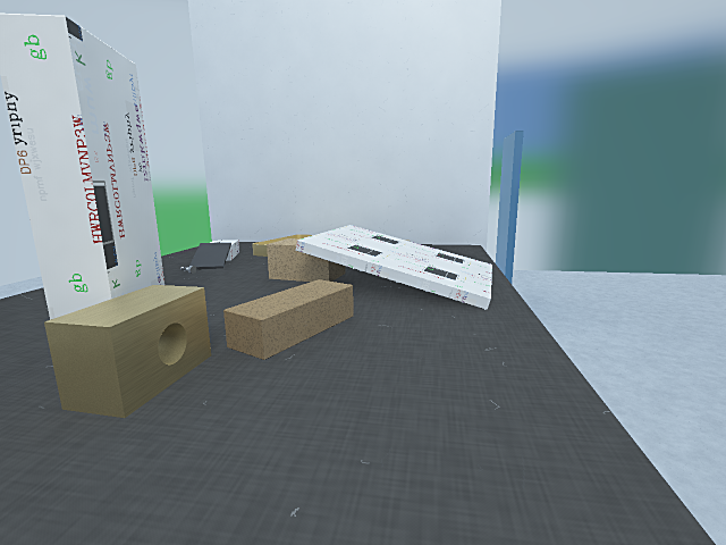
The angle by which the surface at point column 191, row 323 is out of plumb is 0 deg.
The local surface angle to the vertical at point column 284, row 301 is 90 deg.
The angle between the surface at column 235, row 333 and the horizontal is 90 deg.
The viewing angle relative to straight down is 77 deg.
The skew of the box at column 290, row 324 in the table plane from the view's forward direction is 34 deg.
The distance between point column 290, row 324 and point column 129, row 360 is 11 cm.
